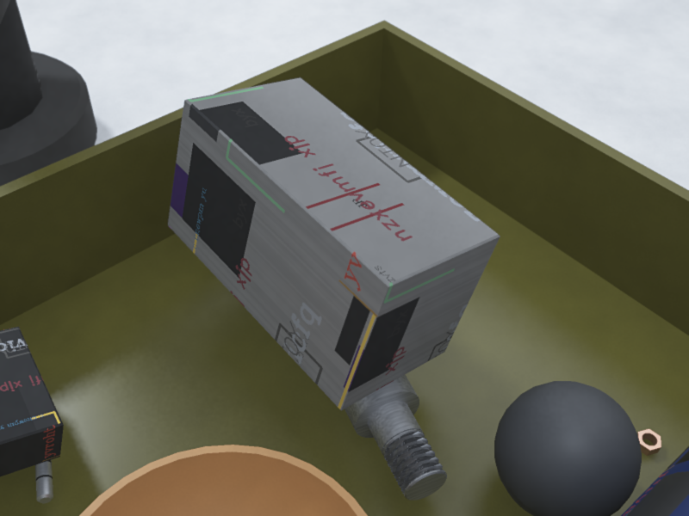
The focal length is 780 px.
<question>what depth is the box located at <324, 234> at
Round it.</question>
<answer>0.29 m</answer>
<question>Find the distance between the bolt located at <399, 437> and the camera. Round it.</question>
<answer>0.32 m</answer>
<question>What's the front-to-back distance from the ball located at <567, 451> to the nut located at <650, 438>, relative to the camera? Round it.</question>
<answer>0.06 m</answer>
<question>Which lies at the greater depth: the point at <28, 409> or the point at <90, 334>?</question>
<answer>the point at <90, 334></answer>
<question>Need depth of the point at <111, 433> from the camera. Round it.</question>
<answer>0.35 m</answer>
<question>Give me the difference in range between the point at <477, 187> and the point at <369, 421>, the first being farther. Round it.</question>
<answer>0.13 m</answer>
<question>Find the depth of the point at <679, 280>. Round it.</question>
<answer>0.38 m</answer>
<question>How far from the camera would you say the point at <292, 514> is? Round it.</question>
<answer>0.30 m</answer>
